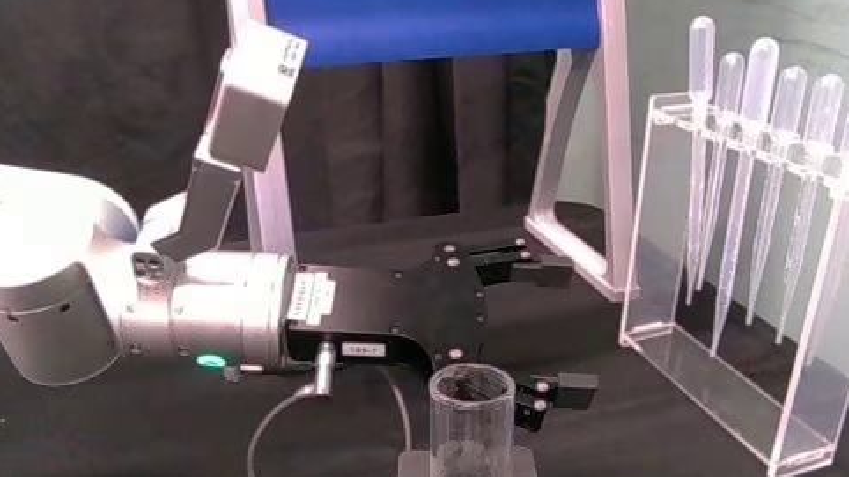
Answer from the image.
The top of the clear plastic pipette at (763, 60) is 226 mm above the table.
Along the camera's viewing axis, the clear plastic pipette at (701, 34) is 420 mm out.
